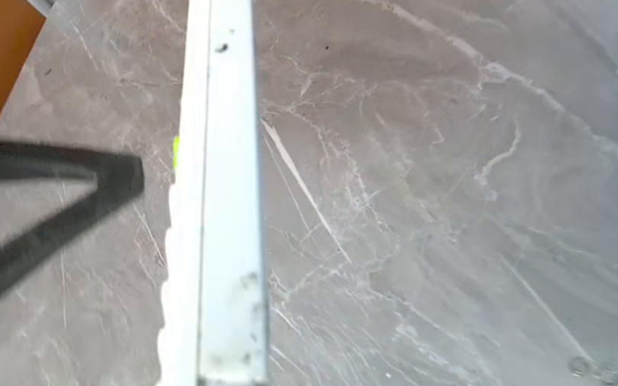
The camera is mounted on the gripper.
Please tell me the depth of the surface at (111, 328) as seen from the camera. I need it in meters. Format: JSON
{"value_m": 0.366}
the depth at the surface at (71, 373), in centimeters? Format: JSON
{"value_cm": 36.3}
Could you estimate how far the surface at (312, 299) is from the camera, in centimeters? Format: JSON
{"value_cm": 31.3}
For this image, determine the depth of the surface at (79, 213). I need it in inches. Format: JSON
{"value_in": 6.1}
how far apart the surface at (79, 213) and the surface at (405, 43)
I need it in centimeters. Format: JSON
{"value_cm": 27.3}
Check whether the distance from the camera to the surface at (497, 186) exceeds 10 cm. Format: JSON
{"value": true}
